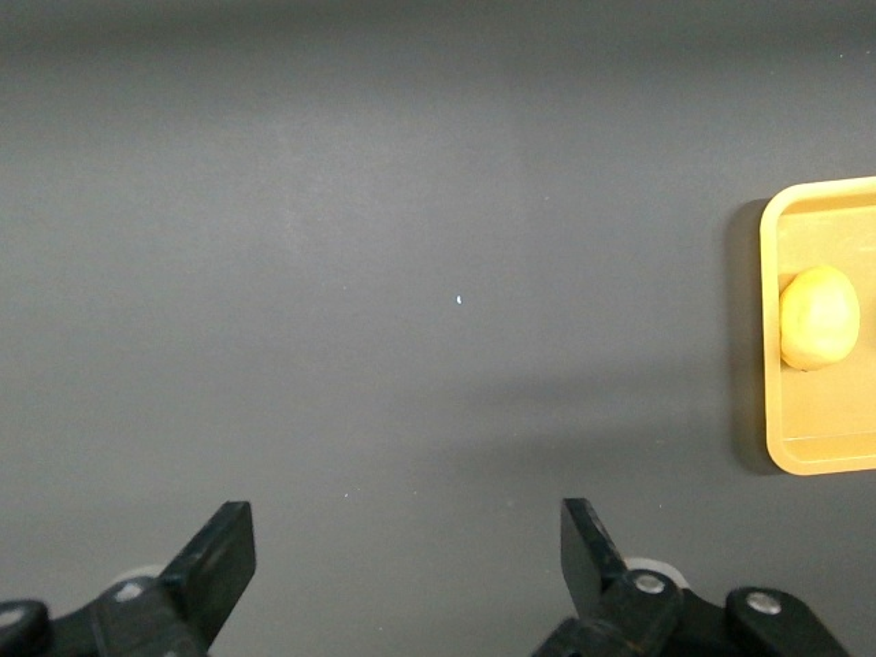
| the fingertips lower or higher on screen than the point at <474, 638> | higher |
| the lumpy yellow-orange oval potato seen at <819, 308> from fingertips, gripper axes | 33.1 centimeters to the right; 5.9 centimeters up; 29.1 centimeters forward |
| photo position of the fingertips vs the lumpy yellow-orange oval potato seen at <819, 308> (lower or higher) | lower |
